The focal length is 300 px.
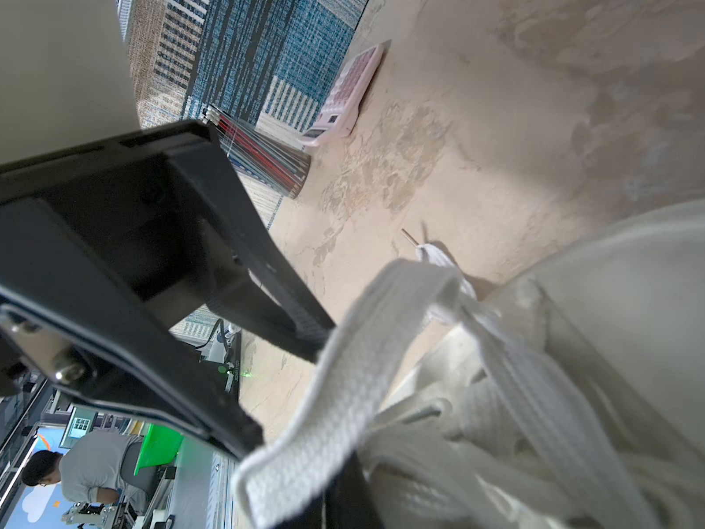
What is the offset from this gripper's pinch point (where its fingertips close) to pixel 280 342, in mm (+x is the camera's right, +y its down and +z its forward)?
(-15, -24, 6)

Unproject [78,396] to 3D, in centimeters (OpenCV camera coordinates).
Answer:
(-8.4, 3.8, 8.4)

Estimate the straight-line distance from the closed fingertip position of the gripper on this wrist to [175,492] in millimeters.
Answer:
906

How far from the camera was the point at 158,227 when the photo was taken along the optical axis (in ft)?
0.345

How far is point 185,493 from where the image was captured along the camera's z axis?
0.626 m

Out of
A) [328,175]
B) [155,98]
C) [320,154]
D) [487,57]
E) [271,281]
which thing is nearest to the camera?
[271,281]

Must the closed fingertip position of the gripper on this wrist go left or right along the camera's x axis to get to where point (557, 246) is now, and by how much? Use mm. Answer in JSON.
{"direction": "right", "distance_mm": 101}

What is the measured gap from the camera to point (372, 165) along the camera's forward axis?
0.320 meters

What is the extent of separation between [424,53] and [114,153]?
298 mm

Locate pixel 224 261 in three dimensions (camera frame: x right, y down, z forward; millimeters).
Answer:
(-52, -1, 115)

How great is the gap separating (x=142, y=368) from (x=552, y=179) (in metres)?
0.180

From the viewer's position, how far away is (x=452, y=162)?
217 mm

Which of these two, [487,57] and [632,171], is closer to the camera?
[632,171]

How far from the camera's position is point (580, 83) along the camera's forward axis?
0.157 meters

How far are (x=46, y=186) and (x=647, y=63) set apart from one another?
0.723 feet

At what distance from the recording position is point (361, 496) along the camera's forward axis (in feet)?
0.209

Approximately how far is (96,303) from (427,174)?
0.223 metres

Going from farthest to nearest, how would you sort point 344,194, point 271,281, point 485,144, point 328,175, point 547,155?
point 328,175, point 344,194, point 485,144, point 547,155, point 271,281

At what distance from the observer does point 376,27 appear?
438 mm

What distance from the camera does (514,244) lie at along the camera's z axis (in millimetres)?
161

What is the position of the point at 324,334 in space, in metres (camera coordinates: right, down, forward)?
(-0.008, 0.019, 0.085)

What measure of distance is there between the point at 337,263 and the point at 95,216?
25.2 cm

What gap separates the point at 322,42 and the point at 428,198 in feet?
1.722

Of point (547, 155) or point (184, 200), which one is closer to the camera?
point (184, 200)

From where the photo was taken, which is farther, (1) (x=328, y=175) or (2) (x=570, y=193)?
(1) (x=328, y=175)

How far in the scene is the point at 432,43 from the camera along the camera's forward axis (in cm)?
28.8

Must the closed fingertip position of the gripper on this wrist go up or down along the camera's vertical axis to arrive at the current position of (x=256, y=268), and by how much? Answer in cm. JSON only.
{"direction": "up", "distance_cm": 4.8}
